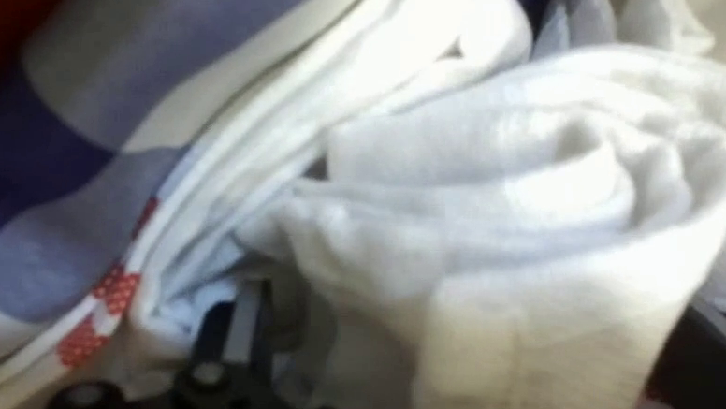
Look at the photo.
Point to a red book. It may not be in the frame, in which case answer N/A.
N/A
How far does pixel 153,157 sit from the blue-and-white checked cloth @ 7,162? It may not be in the frame, in which case answer N/A.
About 2.2cm
Locate a white rolled towel and estimate the distance from the camera (cm). It may not be in the frame, in which case answer N/A.
568,285, 11.2cm
Depth reading at pixel 131,113?
About 10.5cm
